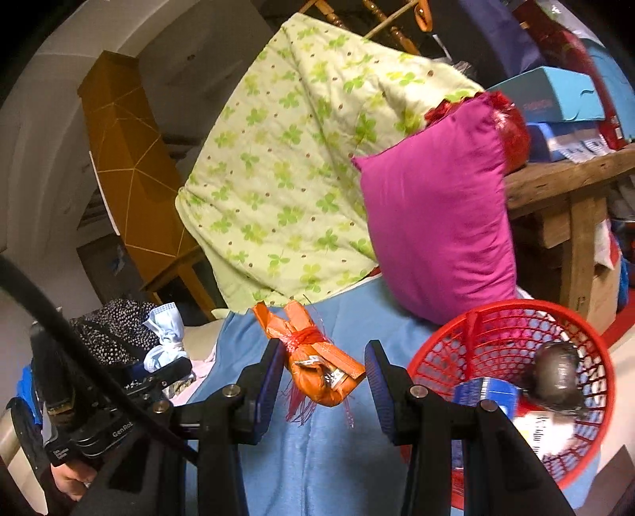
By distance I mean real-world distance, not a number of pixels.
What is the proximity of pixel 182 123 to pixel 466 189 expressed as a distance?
12.851 feet

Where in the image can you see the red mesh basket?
(496, 330)

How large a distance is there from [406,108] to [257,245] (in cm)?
87.6

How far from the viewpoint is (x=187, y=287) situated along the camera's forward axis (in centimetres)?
115.8

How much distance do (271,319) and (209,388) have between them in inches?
28.13

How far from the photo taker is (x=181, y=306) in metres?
1.218

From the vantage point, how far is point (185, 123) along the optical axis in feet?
8.720

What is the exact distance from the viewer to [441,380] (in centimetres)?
25.3

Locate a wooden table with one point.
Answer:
(568, 179)

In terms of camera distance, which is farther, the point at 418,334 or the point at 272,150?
the point at 272,150

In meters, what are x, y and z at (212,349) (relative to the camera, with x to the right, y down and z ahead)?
(-0.429, 0.276, 0.870)

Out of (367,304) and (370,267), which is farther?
(370,267)

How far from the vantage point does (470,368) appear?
24.6cm

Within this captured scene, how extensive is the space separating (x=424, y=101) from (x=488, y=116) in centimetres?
32.1

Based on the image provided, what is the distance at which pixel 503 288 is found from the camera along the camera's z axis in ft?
0.891

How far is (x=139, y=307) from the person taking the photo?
99.6cm

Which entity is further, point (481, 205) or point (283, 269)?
point (283, 269)

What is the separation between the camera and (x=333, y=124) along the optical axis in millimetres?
714

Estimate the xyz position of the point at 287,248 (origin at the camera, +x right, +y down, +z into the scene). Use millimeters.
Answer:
(-157, -145, 1104)
